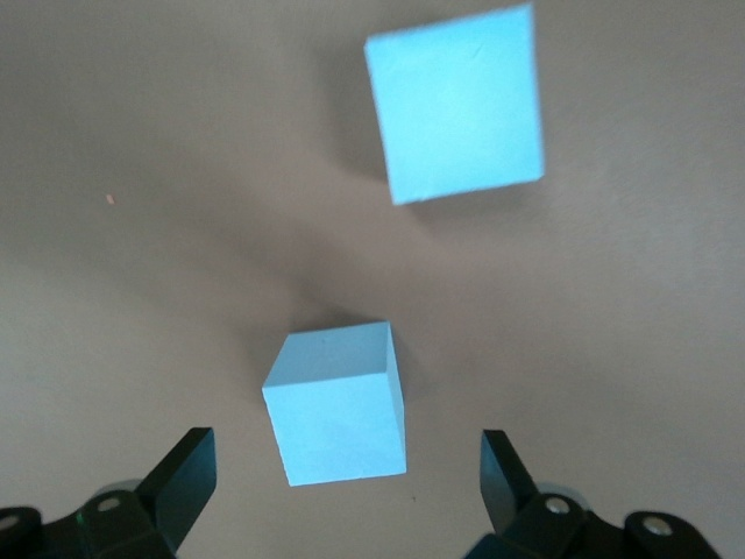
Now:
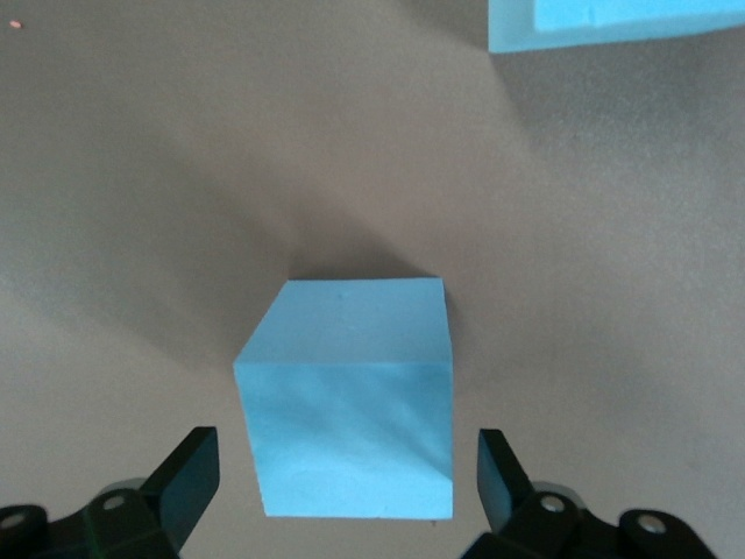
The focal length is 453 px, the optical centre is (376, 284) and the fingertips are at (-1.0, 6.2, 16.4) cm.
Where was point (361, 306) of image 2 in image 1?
[336, 345]
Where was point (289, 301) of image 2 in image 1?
[291, 346]
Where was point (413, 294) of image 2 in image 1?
[369, 333]
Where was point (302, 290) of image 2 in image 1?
[298, 339]
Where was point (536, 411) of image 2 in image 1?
[467, 403]
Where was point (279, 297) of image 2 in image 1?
[285, 345]
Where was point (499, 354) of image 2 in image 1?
[435, 367]
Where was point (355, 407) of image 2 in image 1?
[336, 406]
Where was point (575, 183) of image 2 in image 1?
[464, 254]
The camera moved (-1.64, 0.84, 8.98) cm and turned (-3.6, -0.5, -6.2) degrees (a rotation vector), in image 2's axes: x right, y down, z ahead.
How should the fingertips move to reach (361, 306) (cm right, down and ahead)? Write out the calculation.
Same point in image 1: (336, 345)
Lens distortion: small
Without the rotation = (336, 345) rotated by (3.6, 0.5, 6.2) degrees = (335, 312)
Parallax in x = 335 - 361 = -26 px
Pixels from centre = 335 - 376 = -41 px
Depth = (focal length * move right - pixels from centre * move ahead) / parallax = (453 * (-1.64) - (-41) * 8.98) / (-26) = (-742.92 - (-368.18)) / (-26) = -374.74 / (-26) = 14.4 cm
Right of the camera = (x - centre x) * depth / focal length = (361 - 376) * 14.4 / 453 = -0.5 cm
Down from the camera = (y - centre y) * depth / focal length = (306 - 284) * 14.4 / 453 = 0.7 cm
Offset = (right, down, depth) - fingertips = (-0.5, 0.7, 14.4) - (-1.0, 6.2, 16.4) = (0.5, -5.5, -2.0) cm
Between the fingers? no
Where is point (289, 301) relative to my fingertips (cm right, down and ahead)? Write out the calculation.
Same point in image 1: (291, 346)
Lens distortion: small
Without the rotation = (291, 346) rotated by (3.6, 0.5, 6.2) degrees = (291, 308)
Parallax in y = 308 - 301 = 7 px, too small to triangulate
Estimated depth: about 15.8 cm
Right of the camera = (x - centre x) * depth / focal length = (289 - 376) * 15.8 / 453 = -3.0 cm
Down from the camera = (y - centre y) * depth / focal length = (301 - 284) * 15.8 / 453 = 0.6 cm
Offset = (right, down, depth) - fingertips = (-3.0, 0.6, 15.8) - (-1.0, 6.2, 16.4) = (-2.0, -5.6, -0.6) cm
Between the fingers? no
